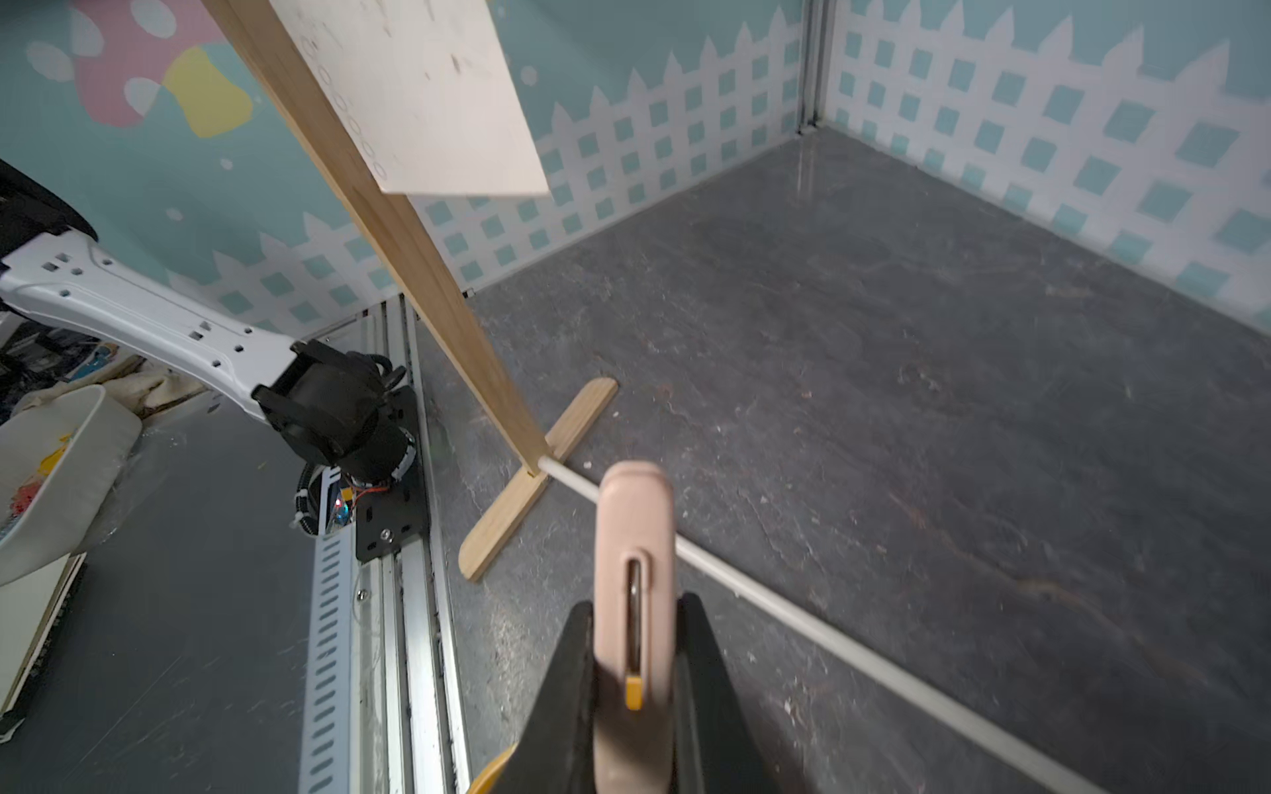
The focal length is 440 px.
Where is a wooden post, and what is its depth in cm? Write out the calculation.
Position in the image: (386, 219)
Endpoints: (367, 239), (412, 208)
Size in pixels = √((412 - 367)² + (239 - 208)²) = 55 px
Actual size ≈ 2.8 cm
Distance = focal length · actual size / size in pixels = 440 · 2.8 / 55 = 22.4 cm
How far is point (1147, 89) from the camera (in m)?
0.411
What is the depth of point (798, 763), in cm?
27.6
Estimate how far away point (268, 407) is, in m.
0.364
